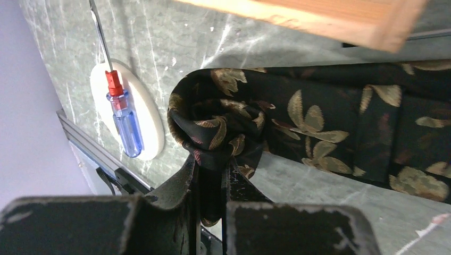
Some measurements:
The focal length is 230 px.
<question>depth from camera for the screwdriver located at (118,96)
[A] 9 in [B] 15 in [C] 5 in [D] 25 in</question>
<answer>[A] 9 in</answer>
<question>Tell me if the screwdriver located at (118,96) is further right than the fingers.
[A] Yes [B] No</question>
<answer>[B] No</answer>
